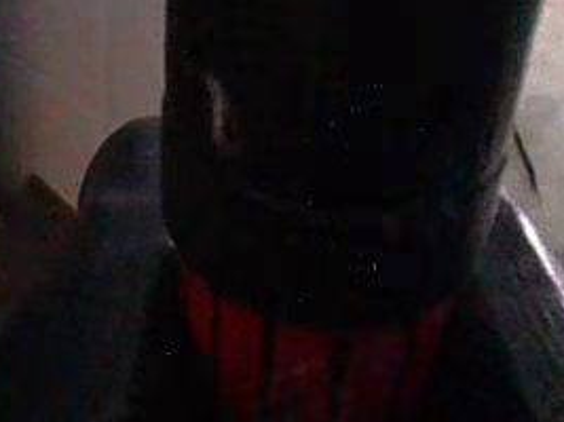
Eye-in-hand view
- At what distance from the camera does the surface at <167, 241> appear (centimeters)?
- ~7.0 cm.
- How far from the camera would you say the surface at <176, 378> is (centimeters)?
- ~6.4 cm.
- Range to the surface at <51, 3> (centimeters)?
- ~69.4 cm.
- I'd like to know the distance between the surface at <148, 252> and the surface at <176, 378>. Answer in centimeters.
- ~1.0 cm.
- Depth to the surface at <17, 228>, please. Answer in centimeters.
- ~87.3 cm.
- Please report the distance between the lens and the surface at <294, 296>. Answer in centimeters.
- ~6.1 cm.
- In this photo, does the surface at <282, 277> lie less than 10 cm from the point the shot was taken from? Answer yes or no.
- Yes.
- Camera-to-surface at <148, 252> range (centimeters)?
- ~6.8 cm.
